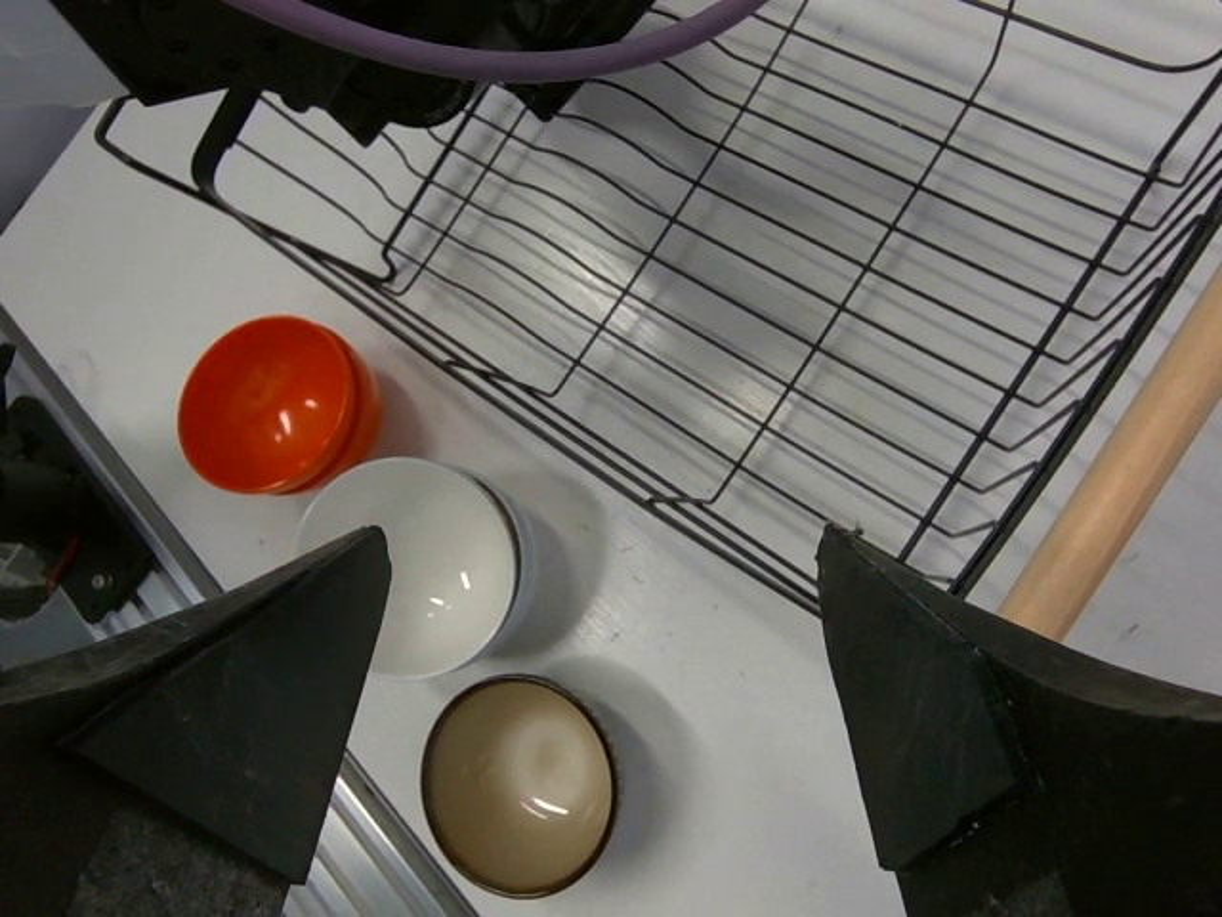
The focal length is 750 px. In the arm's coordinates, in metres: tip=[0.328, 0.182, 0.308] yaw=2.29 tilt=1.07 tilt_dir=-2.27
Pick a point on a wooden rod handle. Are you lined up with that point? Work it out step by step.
Wooden rod handle: at (1165, 419)
Going straight down, the gripper lands at: (766, 571)
Error right in the image ≈ 0.136 m
Error up in the image ≈ 0.039 m
Image right, in the arm's axes = (cos(yaw), sin(yaw)) = (cos(2.29), sin(2.29)) = (-0.659, 0.752)
Image up, in the arm's axes = (-sin(yaw), cos(yaw)) = (-0.752, -0.659)
Move = error right · image right + error up · image up = 0.136 · (-0.659, 0.752) + 0.039 · (-0.752, -0.659) = (-0.119, 0.077) m
Goal = tip + move = (0.328, 0.182) + (-0.119, 0.077) = (0.209, 0.259) m
Length of the move = √((-0.119)² + 0.077²) = 0.142 m
Lined up (within 0.02 m)? 0.142 ≥ 0.02, so no
